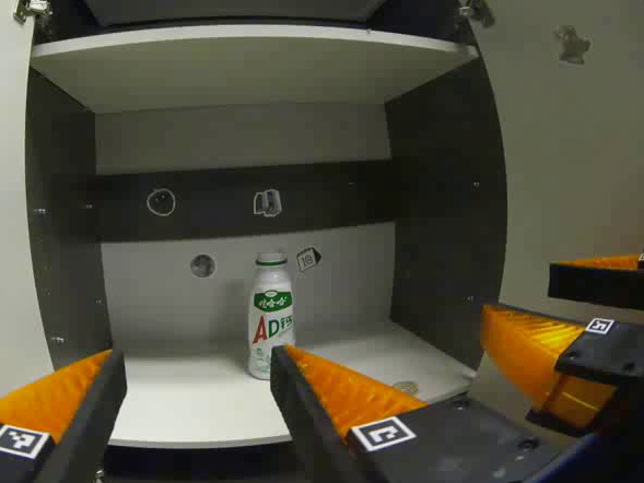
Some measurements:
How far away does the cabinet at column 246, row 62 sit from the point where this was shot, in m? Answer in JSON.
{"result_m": 0.333}
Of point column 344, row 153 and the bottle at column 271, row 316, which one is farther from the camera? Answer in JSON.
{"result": "point column 344, row 153"}
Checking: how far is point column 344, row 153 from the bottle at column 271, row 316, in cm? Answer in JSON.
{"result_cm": 33.0}
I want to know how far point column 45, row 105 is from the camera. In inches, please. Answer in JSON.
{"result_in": 9.9}
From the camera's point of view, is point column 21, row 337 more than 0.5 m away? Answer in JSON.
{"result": false}
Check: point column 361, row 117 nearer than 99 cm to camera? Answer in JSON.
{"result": true}
